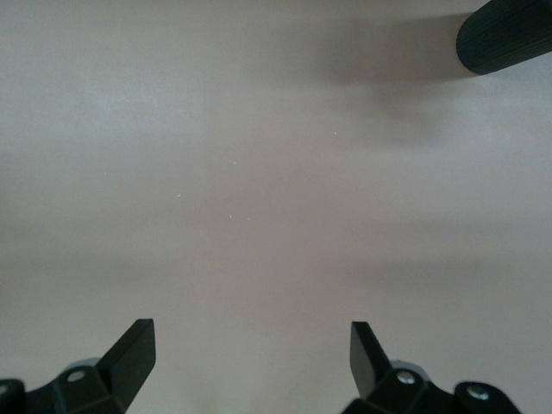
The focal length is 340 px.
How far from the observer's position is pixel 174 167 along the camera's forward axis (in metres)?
0.564

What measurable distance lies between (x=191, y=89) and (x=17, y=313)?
0.524 meters

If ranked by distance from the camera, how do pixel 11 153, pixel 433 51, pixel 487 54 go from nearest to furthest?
pixel 487 54 < pixel 433 51 < pixel 11 153

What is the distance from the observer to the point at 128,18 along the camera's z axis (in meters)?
0.524

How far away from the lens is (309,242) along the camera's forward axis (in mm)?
582

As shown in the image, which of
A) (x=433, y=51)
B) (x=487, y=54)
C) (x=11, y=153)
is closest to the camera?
(x=487, y=54)

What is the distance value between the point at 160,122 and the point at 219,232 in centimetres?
20.9

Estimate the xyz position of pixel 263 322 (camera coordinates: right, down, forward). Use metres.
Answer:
(-0.027, 0.208, 0.609)

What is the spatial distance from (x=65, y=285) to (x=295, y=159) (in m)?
0.473

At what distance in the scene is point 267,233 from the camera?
58.1cm

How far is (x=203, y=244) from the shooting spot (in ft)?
1.923

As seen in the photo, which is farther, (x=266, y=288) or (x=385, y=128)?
(x=266, y=288)

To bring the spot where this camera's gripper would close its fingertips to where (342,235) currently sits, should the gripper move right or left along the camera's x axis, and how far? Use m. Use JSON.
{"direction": "right", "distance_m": 0.123}

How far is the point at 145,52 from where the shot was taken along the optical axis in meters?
0.532

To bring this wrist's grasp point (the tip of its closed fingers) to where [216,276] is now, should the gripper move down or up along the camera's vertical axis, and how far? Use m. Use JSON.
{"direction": "down", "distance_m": 0.062}

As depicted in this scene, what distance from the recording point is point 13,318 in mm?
616

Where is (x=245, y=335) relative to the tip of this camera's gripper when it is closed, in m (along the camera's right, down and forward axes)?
(-0.050, 0.176, 0.450)

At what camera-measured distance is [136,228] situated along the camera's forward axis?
0.583m

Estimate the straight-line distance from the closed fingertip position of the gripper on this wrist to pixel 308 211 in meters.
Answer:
0.417

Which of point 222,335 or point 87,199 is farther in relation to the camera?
point 222,335

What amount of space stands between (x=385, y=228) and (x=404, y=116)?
188 mm

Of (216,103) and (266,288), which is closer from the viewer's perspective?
(216,103)

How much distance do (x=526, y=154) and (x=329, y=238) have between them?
1.166 feet

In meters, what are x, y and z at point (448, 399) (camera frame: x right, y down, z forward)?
(0.052, 0.058, 0.100)

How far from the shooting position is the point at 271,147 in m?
0.555

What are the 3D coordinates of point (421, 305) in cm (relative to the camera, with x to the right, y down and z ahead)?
(25.8, 17.6, 59.9)

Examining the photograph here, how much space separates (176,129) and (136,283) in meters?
0.284
